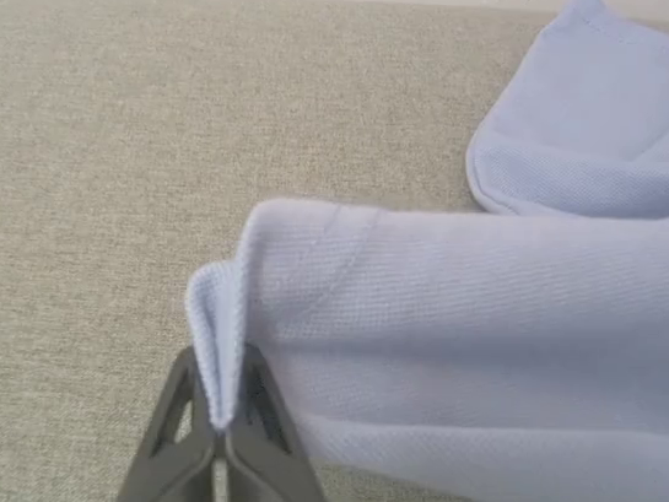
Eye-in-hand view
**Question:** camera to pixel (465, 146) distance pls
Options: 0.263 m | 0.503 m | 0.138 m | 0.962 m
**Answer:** 0.263 m

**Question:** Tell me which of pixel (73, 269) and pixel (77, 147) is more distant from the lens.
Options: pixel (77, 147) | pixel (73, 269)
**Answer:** pixel (77, 147)

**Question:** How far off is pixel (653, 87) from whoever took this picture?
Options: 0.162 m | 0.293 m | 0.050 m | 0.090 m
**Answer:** 0.293 m

